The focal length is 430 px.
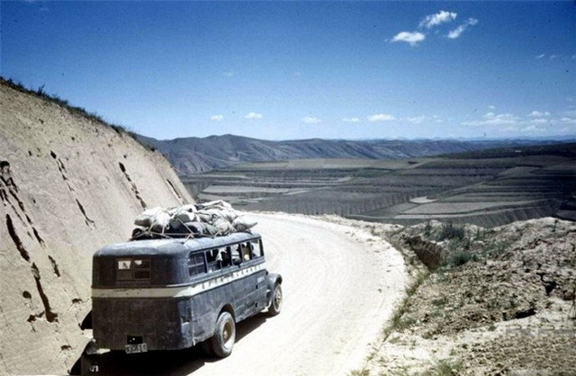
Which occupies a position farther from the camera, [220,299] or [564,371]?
[220,299]

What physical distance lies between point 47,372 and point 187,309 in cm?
338

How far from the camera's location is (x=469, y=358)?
8180 millimetres

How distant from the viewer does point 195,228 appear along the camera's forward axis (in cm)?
1021

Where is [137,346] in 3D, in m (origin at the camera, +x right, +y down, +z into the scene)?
(-2.99, 3.15, 8.43)

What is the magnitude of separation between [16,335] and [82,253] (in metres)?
3.24

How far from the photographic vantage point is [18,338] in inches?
342

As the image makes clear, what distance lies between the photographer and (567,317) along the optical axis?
30.4ft

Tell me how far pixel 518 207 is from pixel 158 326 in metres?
45.5

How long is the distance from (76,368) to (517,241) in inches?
640

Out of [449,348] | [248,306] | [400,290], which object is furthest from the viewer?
[400,290]

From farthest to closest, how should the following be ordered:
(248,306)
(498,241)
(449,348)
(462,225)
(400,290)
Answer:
1. (462,225)
2. (498,241)
3. (400,290)
4. (248,306)
5. (449,348)

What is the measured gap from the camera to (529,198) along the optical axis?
164ft

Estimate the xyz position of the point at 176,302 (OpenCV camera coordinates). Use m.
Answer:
(-2.20, 2.28, 8.44)

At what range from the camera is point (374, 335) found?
428 inches

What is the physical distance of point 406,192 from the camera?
65.6 m

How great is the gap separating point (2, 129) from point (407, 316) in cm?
1193

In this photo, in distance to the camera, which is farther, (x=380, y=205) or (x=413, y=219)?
(x=380, y=205)

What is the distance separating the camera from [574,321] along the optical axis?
8.91 metres

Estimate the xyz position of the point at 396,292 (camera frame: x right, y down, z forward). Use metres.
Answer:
(3.88, 3.75, 15.21)

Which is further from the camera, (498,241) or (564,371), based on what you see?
(498,241)

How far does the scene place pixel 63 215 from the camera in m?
11.7

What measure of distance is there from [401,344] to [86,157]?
11525 mm
